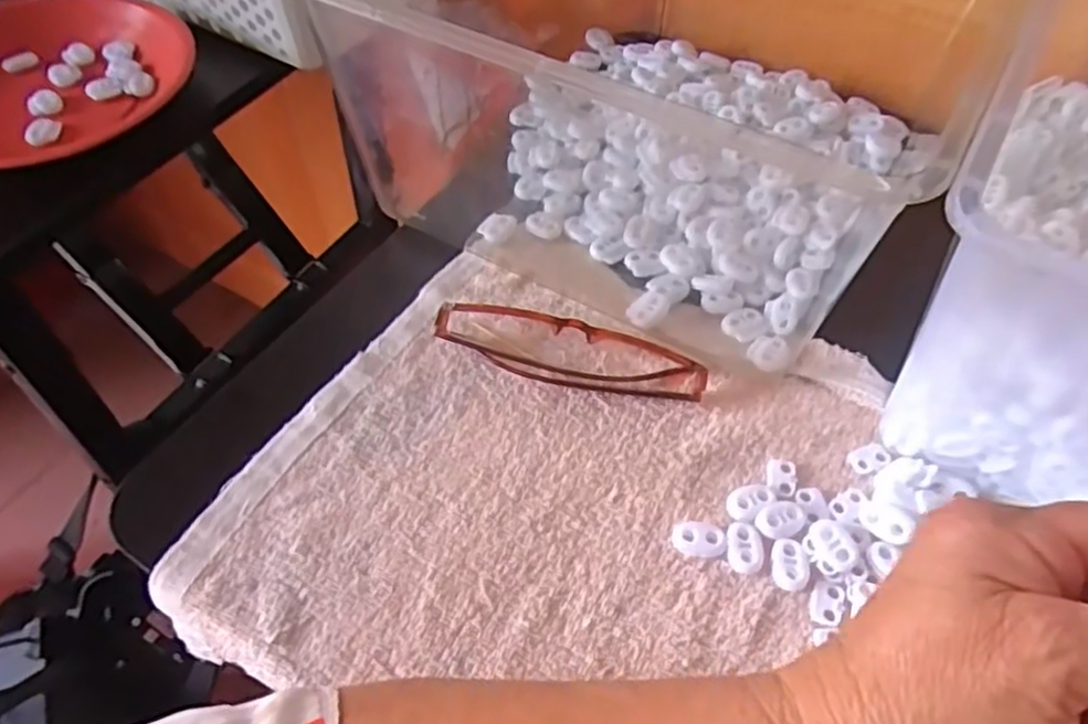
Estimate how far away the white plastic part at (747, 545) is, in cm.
32.2
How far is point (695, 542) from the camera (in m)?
0.322
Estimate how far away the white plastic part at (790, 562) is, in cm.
31.7
